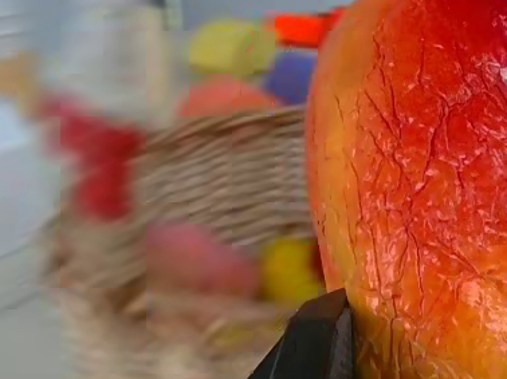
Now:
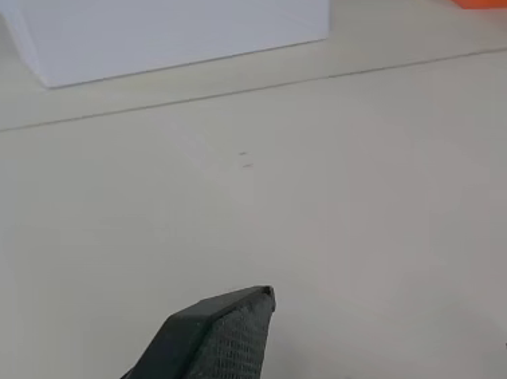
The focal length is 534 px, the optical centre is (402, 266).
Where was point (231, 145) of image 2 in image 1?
out of view
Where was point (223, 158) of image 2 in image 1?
out of view
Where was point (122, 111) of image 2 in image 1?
out of view
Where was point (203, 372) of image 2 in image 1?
on the gripper
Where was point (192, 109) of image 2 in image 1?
out of view
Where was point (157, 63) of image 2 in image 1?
out of view
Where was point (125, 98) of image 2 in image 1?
out of view
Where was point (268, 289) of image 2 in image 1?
on the gripper
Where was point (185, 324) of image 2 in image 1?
on the gripper
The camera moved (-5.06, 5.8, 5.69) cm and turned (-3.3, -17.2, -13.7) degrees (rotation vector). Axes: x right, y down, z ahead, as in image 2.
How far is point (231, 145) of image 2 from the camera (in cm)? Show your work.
In image 1: out of view, so can't triangulate
Estimated depth ~ 22.9 cm
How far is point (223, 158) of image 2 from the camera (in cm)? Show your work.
In image 1: out of view, so can't triangulate
Estimated depth ~ 22.0 cm
